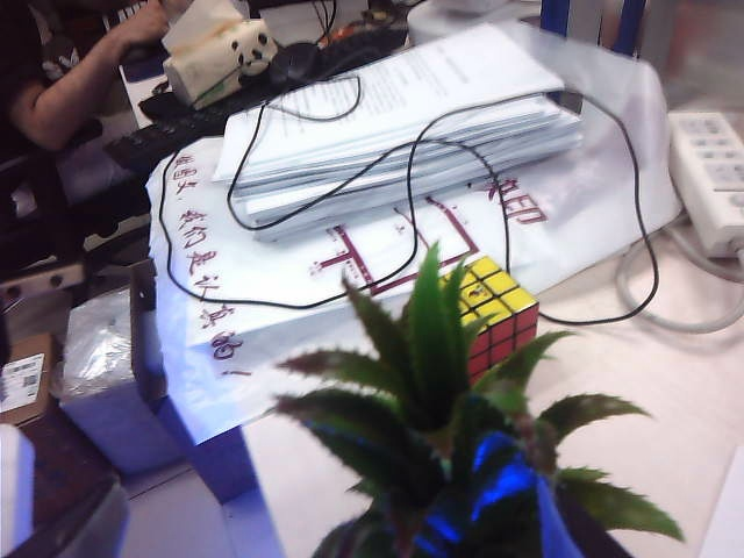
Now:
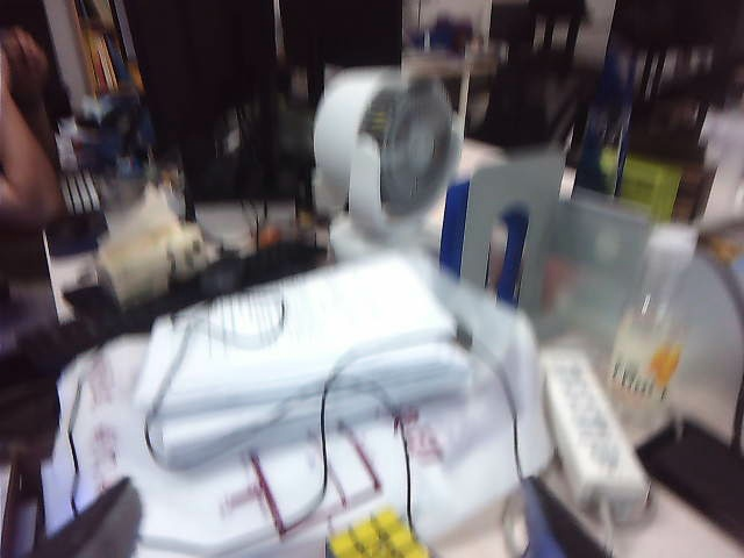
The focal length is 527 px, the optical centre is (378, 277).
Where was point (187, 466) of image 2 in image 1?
[275, 238]
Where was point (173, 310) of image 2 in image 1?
[247, 107]
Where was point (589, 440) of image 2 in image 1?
[728, 186]
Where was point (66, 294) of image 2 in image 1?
[142, 102]
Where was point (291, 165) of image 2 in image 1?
out of view
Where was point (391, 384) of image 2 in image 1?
[484, 146]
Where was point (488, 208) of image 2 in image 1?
out of view
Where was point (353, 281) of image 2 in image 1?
[437, 53]
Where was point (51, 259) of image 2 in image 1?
[127, 81]
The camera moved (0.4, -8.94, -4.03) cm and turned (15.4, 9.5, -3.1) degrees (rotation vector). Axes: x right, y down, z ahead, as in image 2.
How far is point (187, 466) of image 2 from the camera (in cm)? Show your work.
In image 1: (275, 238)
Lens distortion: small
With the camera's turn undone = (275, 238) rotated by (-15.4, -9.5, 3.1) degrees = (176, 374)
Parallax in y = 374 - 466 = -92 px
Pixels from centre = 374 - 277 = 97 px
Depth = (focal length * move down - pixels from centre * move ahead) / parallax = (527 * (-8.94) - 97 * (-4.03)) / (-92) = (-4711.38 - (-390.91)) / (-92) = -4320.47 / (-92) = 47.0 cm
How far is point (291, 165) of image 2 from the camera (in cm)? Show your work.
In image 1: out of view, so can't triangulate
Depth: about 125.8 cm
